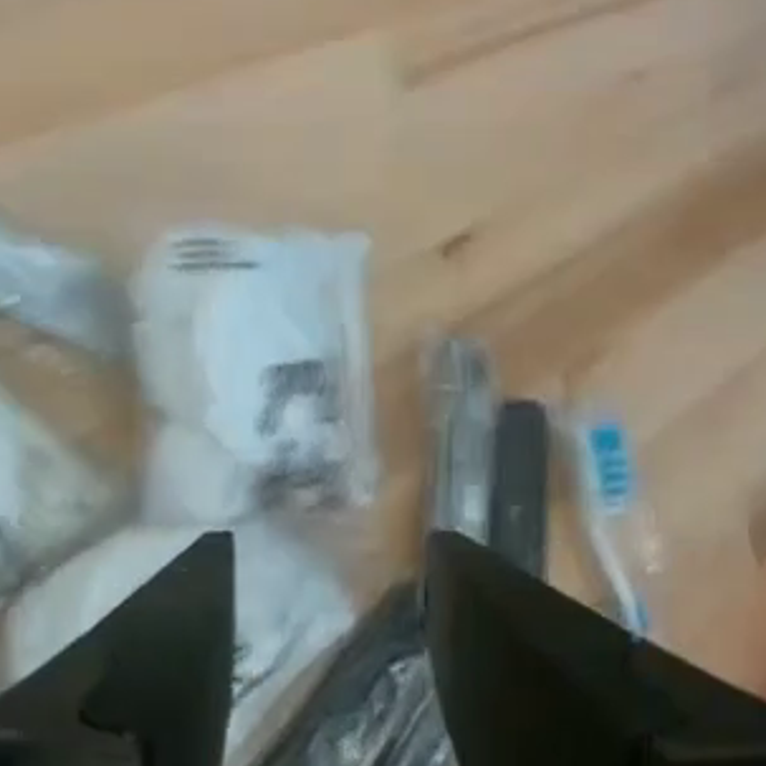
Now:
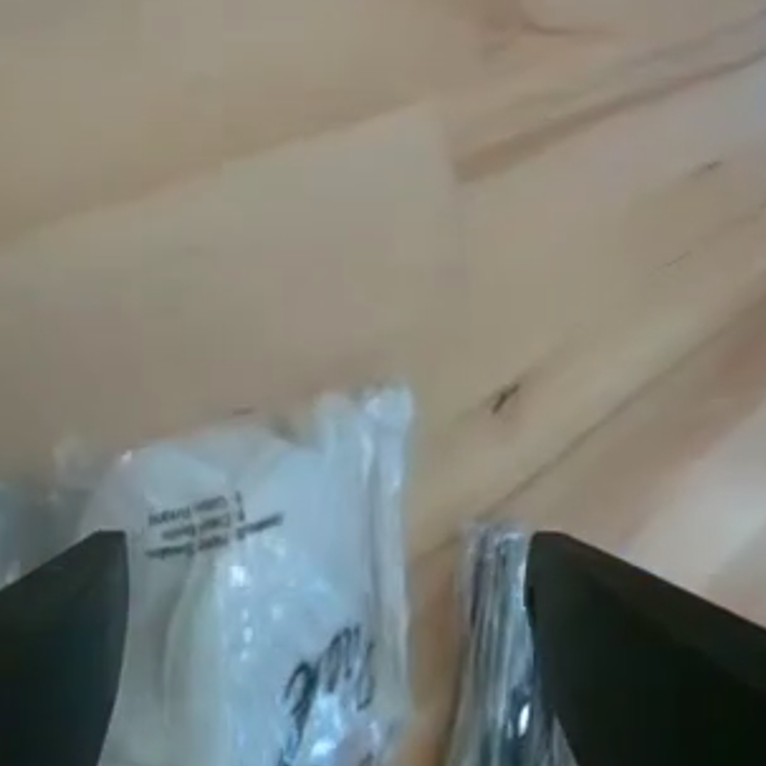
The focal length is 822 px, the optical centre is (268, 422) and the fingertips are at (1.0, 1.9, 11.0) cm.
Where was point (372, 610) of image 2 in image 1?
[334, 362]
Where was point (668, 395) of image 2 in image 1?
[613, 257]
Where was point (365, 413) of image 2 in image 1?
[330, 241]
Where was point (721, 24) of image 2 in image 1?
out of view
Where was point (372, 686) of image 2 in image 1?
[337, 412]
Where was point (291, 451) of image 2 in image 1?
[262, 238]
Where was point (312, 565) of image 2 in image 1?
[282, 307]
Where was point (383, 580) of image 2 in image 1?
[345, 344]
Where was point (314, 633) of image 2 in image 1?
[284, 349]
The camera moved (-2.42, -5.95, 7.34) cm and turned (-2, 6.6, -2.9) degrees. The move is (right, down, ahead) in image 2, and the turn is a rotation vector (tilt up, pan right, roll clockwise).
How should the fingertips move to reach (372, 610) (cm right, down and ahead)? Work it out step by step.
In image 1: (334, 362)
Lens distortion: small
Without the rotation = (334, 362) rotated by (2, -6.6, 2.9) degrees = (243, 334)
Parallax in y = 334 - 610 = -276 px
Pixels from centre = 334 - 422 = -88 px
Depth = (focal length * move down - pixels from centre * move ahead) / parallax = (822 * (-5.95) - (-88) * 7.34) / (-276) = (-4890.9 - (-645.92)) / (-276) = -4244.98 / (-276) = 15.4 cm
Right of the camera = (x - centre x) * depth / focal length = (372 - 268) * 15.4 / 822 = 1.9 cm
Down from the camera = (y - centre y) * depth / focal length = (610 - 422) * 15.4 / 822 = 3.5 cm
Offset = (right, down, depth) - fingertips = (1.9, 3.5, 15.4) - (1.0, 1.9, 11.0) = (0.9, 1.6, 4.4) cm
Between the fingers? no
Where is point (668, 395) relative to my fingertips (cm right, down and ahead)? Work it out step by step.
In image 1: (613, 257)
Lens distortion: small
Without the rotation = (613, 257) rotated by (2, -6.6, 2.9) degrees = (517, 249)
Parallax in x = 517 - 668 = -151 px
Pixels from centre = 517 - 268 = 249 px
Depth = (focal length * move right - pixels from centre * move ahead) / parallax = (822 * (-2.42) - 249 * 7.34) / (-151) = (-1989.24 - 1827.66) / (-151) = -3816.9 / (-151) = 25.3 cm
Right of the camera = (x - centre x) * depth / focal length = (668 - 268) * 25.3 / 822 = 12.3 cm
Down from the camera = (y - centre y) * depth / focal length = (395 - 422) * 25.3 / 822 = -0.8 cm
Offset = (right, down, depth) - fingertips = (12.3, -0.8, 25.3) - (1.0, 1.9, 11.0) = (11.3, -2.7, 14.3) cm
Between the fingers? no
